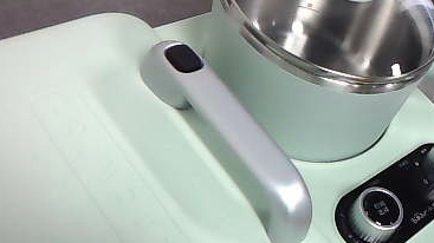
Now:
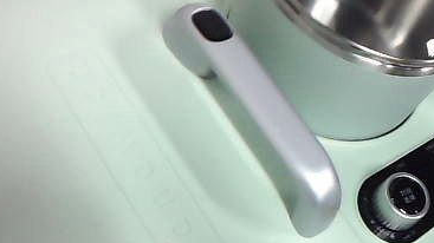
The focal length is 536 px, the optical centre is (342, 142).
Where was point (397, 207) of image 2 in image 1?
[372, 219]
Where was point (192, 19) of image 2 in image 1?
[165, 54]
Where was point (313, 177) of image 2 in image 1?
[284, 191]
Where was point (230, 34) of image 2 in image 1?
[200, 65]
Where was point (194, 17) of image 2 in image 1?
[167, 52]
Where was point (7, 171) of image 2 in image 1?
out of view
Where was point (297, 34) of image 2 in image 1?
[267, 64]
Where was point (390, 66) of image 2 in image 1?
[356, 85]
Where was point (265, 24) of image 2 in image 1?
[235, 55]
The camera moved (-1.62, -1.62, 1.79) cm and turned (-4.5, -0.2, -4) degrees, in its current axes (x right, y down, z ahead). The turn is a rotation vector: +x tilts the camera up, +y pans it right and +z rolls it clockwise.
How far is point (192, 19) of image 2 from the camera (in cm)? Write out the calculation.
Match in image 1: (165, 54)
Lens distortion: small
Corrected for the turn = (165, 54) rotated by (4.5, 0.2, 4) degrees = (172, -2)
Parallax in y = -2 − 19 = -21 px
Pixels from centre = -2 − 142 = -144 px
Depth = (focal length × move down − pixels from centre × move ahead) / parallax = (536 × (-1.62) − (-144) × 1.79) / (-21) = (-868.32 − (-257.76)) / (-21) = -610.56 / (-21) = 29.1 cm
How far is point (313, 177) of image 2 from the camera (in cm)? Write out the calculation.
Match in image 1: (284, 191)
Lens distortion: small
Corrected for the turn = (284, 191) rotated by (4.5, 0.2, 4) degrees = (284, 145)
Parallax in y = 145 − 177 = -32 px
Pixels from centre = 145 − 142 = 3 px
Depth = (focal length × move down − pixels from centre × move ahead) / parallax = (536 × (-1.62) − 3 × 1.79) / (-32) = (-868.32 − 5.37) / (-32) = -873.69 / (-32) = 27.3 cm
